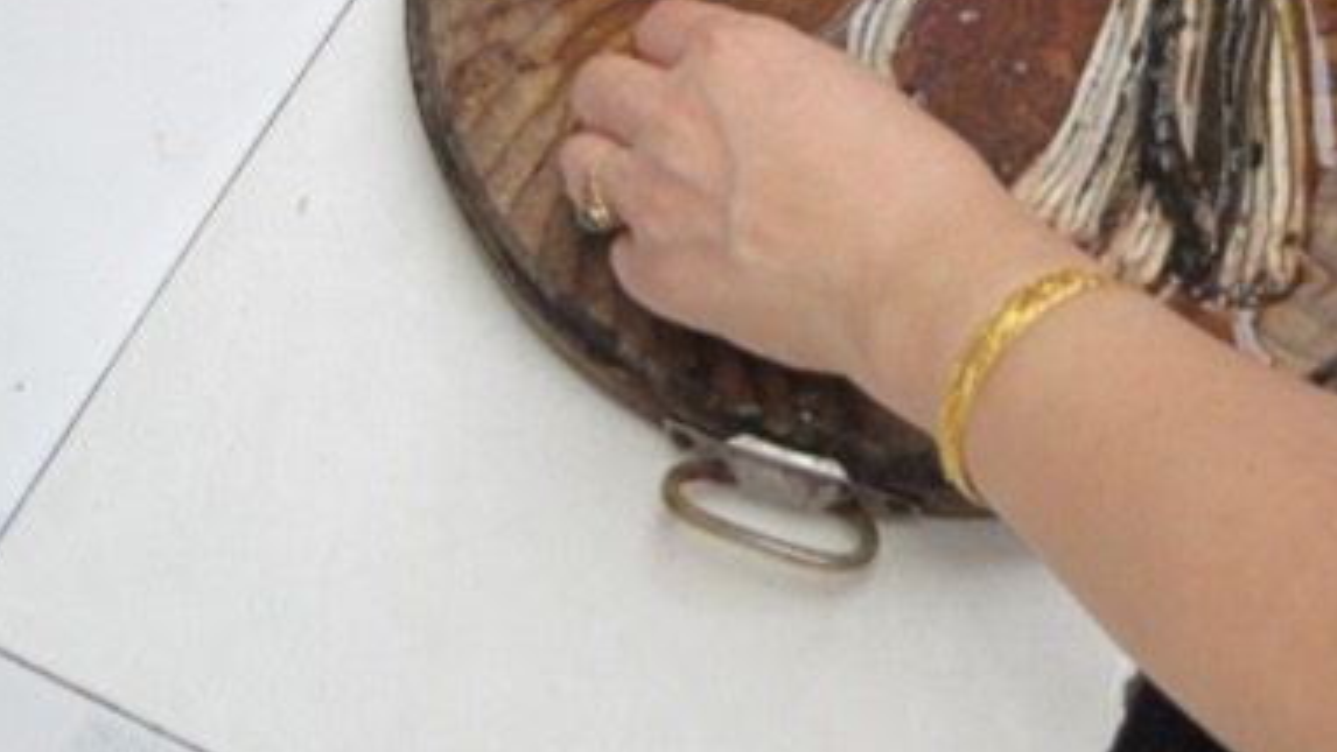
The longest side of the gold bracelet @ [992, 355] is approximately 62mm.
